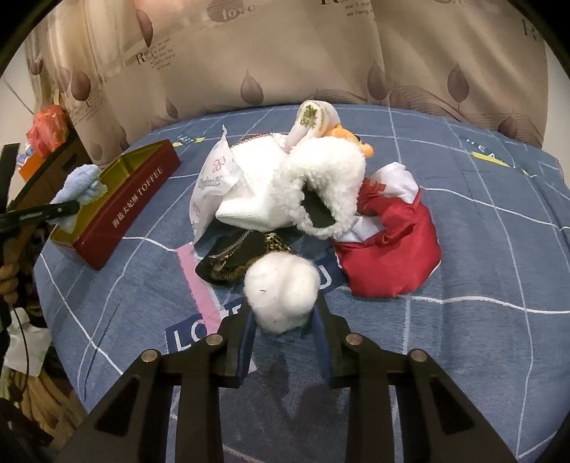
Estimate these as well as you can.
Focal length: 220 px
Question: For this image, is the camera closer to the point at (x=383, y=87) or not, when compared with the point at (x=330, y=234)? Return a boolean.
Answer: False

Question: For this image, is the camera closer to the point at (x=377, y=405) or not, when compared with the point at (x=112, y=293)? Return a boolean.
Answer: True

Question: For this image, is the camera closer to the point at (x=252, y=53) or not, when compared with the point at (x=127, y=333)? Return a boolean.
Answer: False

